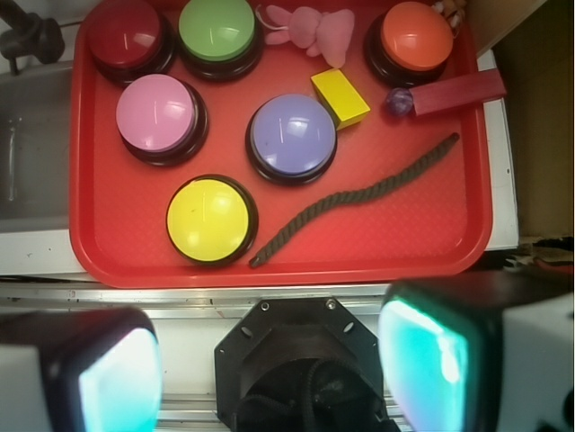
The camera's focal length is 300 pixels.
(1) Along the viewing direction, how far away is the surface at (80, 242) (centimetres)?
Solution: 27.7 centimetres
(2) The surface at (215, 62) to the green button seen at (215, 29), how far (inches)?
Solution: 1.1 inches
